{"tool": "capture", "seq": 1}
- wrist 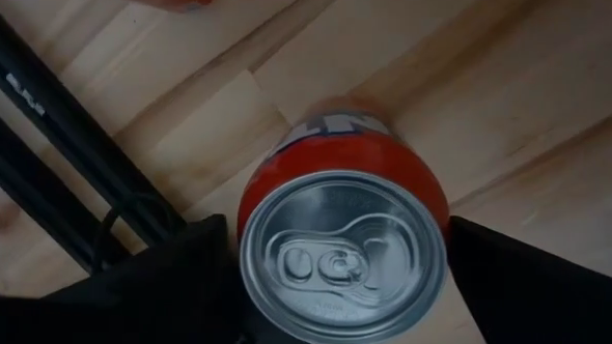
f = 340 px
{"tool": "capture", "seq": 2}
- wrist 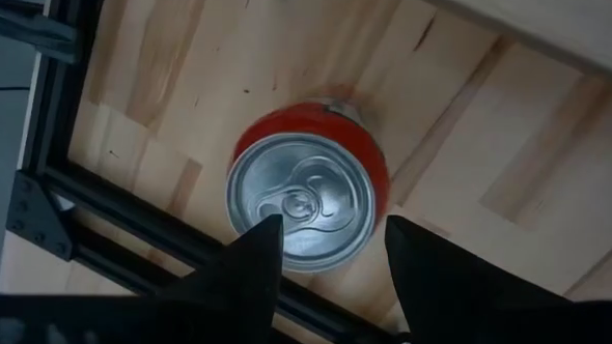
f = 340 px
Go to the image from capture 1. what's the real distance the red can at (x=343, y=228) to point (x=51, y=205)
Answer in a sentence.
The red can at (x=343, y=228) and point (x=51, y=205) are 9.1 in apart.
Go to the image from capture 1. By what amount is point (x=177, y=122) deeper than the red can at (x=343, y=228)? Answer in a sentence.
Point (x=177, y=122) sits deeper in the scene than the red can at (x=343, y=228), by 4.8 in.
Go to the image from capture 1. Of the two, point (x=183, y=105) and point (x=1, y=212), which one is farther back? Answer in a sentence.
Of point (x=183, y=105) and point (x=1, y=212), the one sitting further away is point (x=1, y=212).
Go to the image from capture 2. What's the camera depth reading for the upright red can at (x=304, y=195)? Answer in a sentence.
The range from the camera to the upright red can at (x=304, y=195) is 5.1 in.
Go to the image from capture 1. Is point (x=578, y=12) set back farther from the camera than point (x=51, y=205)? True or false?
false
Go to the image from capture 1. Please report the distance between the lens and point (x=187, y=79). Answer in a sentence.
The distance between the lens and point (x=187, y=79) is 8.0 in.
